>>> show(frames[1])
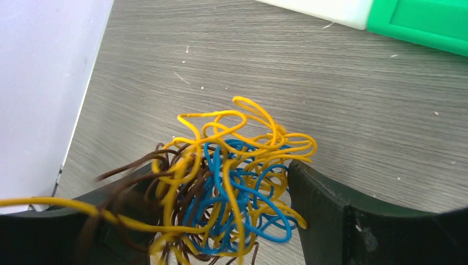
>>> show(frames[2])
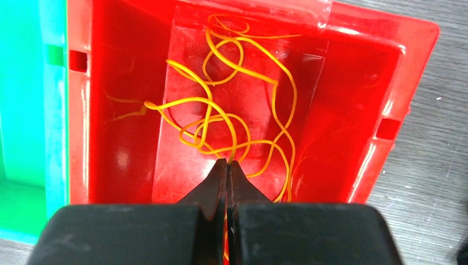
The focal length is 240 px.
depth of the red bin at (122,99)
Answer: 10.7 centimeters.
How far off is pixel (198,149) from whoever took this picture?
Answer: 16.7 centimeters.
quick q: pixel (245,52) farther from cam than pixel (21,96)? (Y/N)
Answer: N.
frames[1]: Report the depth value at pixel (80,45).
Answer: 51.3 centimeters.
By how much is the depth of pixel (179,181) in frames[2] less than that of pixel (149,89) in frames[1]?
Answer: 17.5 centimeters.
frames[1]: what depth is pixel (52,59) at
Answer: 48.1 centimeters.
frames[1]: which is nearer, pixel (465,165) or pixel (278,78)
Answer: Pixel (465,165).
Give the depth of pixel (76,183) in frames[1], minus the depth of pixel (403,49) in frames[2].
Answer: 35.0 centimeters.
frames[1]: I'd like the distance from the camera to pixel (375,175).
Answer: 18.2 centimeters.
